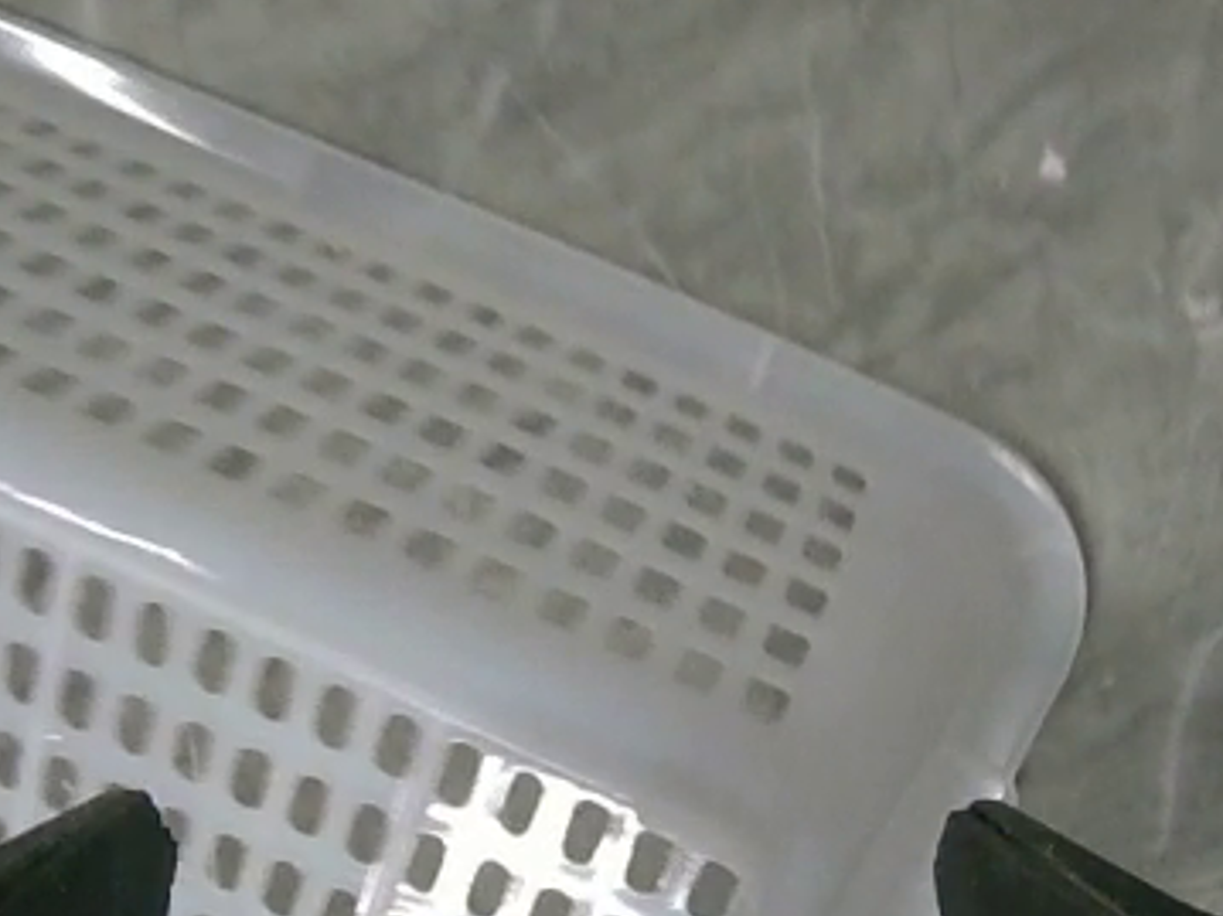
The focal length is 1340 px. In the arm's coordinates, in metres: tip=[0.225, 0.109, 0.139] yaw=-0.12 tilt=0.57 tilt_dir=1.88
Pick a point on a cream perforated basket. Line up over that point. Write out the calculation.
Cream perforated basket: at (1, 430)
Where the gripper would land: (638, 712)
Error right in the picture ≈ -0.089 m
Error up in the picture ≈ 0.033 m
Picture right, in the arm's axes = (cos(yaw), sin(yaw)) = (cos(-0.12), sin(-0.12)) = (0.993, -0.120)
Picture up, in the arm's axes = (-sin(yaw), cos(yaw)) = (0.120, 0.993)
Move = error right × picture right + error up × picture up = -0.089 × (0.993, -0.120) + 0.033 × (0.120, 0.993) = (-0.084, 0.043) m
Goal = tip + move = (0.225, 0.109) + (-0.084, 0.043) = (0.141, 0.152) m
Length of the move = √((-0.084)² + 0.043²) = 0.094 m
Already lined up (within 0.02 m)? 0.094 ≥ 0.02, so no
